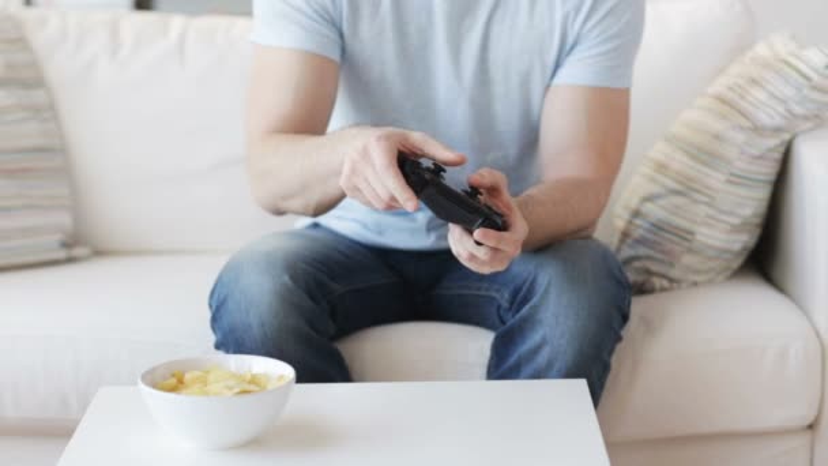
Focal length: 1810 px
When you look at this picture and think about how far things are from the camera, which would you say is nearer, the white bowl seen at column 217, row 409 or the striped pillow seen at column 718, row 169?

white bowl

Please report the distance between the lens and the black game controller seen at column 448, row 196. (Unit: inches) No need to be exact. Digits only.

84

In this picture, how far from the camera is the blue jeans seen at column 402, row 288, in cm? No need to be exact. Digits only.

267

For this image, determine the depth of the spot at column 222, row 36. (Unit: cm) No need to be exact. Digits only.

317

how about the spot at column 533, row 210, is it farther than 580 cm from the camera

No

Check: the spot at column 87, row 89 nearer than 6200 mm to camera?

Yes

